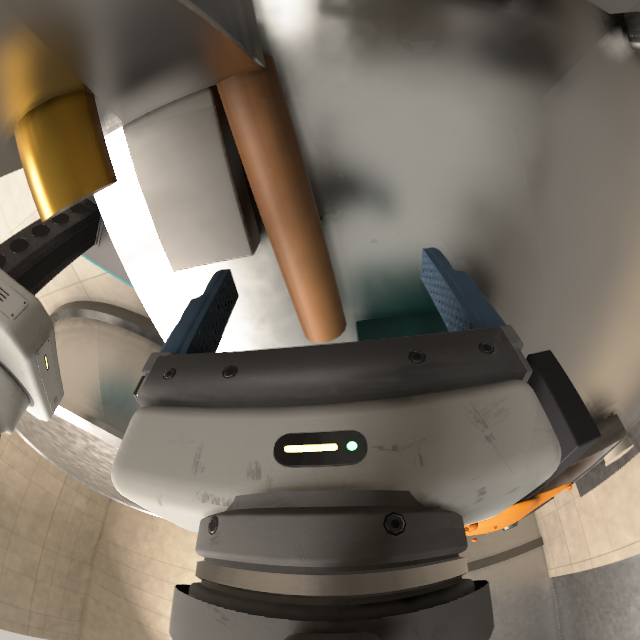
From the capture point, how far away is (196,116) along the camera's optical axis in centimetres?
13.1

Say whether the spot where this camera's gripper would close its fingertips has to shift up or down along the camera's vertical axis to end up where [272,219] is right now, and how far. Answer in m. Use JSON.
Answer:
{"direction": "up", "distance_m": 0.035}

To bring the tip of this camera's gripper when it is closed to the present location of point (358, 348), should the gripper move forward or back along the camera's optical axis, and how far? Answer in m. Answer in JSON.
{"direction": "back", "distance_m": 0.085}

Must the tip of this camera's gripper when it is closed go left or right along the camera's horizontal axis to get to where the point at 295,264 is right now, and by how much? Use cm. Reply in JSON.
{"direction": "left", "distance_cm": 2.0}

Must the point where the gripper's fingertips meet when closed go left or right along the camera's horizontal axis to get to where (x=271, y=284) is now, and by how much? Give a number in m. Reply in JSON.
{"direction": "left", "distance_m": 0.045}

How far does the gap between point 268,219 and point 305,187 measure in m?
0.031

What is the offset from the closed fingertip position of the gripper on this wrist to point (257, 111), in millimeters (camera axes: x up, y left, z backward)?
(88, 39, 36)

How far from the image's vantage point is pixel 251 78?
11.3 centimetres

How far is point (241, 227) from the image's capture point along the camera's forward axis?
17.9 cm

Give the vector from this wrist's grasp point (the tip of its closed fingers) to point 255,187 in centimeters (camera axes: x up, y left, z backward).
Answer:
(5.3, 4.3, 0.2)

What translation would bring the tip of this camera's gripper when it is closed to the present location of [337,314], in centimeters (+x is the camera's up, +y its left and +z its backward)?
(-2.4, -1.0, -6.0)

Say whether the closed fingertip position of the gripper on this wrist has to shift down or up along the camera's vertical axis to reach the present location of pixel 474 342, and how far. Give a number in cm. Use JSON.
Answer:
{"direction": "down", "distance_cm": 3.4}

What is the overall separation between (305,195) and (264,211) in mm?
28

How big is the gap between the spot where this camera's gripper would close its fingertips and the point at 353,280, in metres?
0.079

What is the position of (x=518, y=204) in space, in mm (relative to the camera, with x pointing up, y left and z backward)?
(97, -167, -185)

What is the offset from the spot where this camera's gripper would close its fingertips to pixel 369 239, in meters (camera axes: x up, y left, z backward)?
(0.035, -0.035, -0.052)

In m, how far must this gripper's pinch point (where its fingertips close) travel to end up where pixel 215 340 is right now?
0.073

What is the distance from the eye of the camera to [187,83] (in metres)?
0.098

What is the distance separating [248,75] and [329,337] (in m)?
0.193

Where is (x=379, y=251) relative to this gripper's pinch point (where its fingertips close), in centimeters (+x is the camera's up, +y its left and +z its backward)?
(2.7, -4.4, -5.8)
